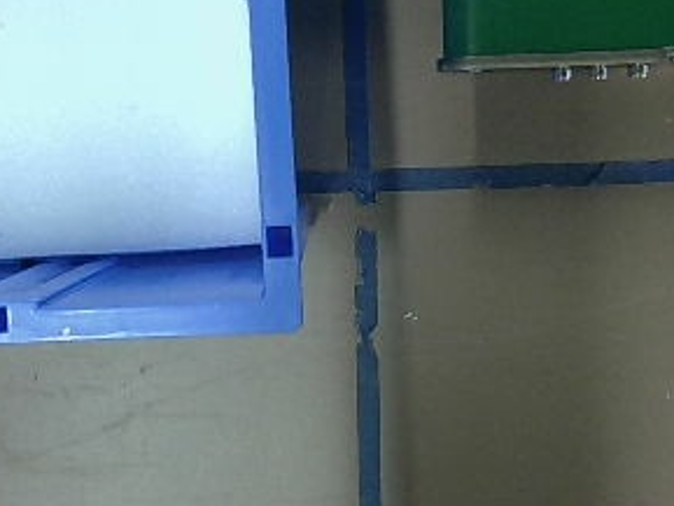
Tell me the distance from the viewpoint to the surface at column 164, row 406. In centimeters, please. Number only.
=> 49.2
What's the camera's distance to the surface at column 288, row 444 in centimeters? Number only.
=> 49.3
Would you say the surface at column 176, row 504 sits under 70 centimeters away from the camera? Return a boolean.
=> True
Could you tell me how far apart the surface at column 288, row 444 and the surface at column 220, row 99 really are in centimeters? Number only.
=> 16.0
